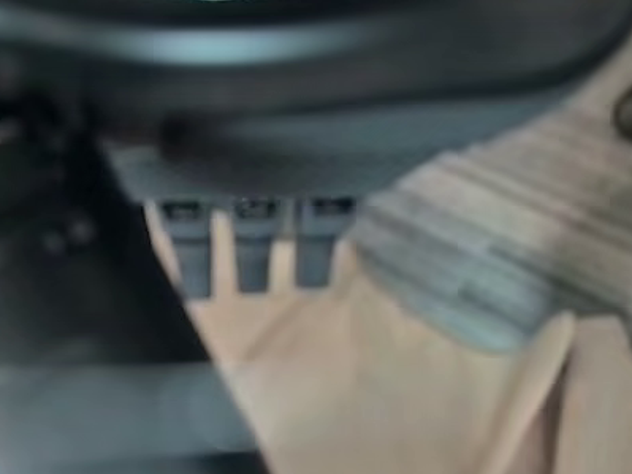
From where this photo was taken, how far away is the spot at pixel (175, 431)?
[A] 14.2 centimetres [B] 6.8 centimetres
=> B
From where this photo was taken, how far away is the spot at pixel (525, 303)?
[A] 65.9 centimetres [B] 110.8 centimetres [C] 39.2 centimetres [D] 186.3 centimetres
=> A
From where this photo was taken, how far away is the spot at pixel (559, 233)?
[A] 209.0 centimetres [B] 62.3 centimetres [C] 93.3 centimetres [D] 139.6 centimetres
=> B
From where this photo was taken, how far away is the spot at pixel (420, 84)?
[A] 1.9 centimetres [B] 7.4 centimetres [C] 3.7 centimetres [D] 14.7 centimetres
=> B
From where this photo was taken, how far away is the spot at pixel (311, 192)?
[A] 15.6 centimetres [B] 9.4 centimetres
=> B
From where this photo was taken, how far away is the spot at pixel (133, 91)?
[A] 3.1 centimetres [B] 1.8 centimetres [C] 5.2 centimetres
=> C
